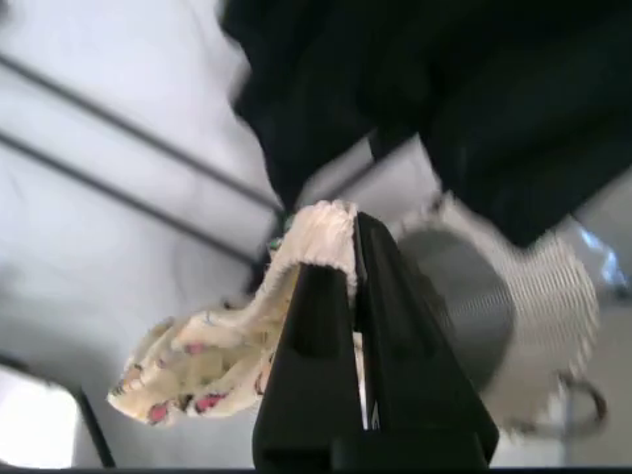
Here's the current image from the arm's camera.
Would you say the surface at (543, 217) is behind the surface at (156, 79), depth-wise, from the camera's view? No
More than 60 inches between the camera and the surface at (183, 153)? No
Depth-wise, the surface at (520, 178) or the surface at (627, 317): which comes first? surface at (520, 178)
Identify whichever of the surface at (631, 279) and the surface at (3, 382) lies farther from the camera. surface at (631, 279)
